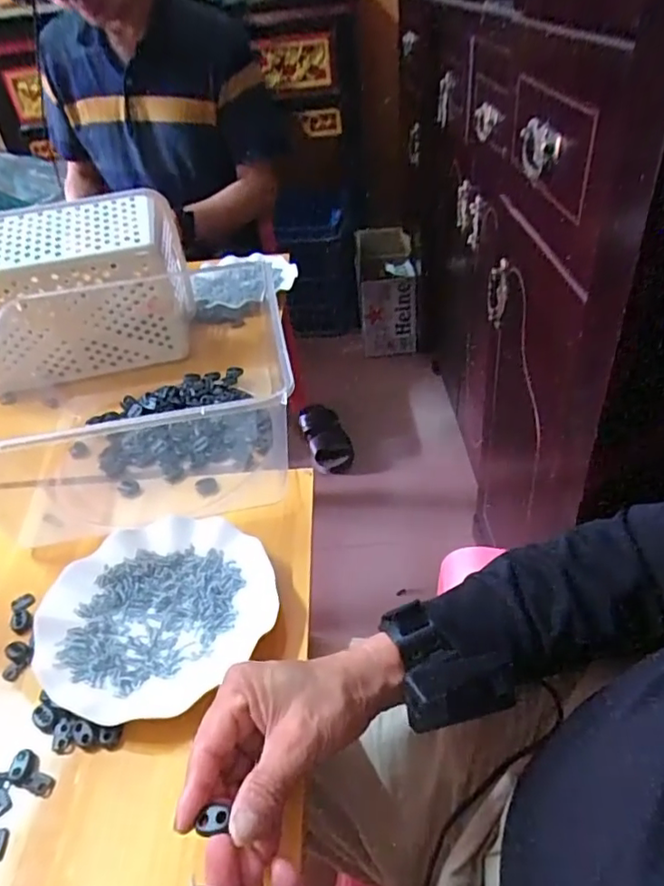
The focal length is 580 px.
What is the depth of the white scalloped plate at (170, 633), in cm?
46.6
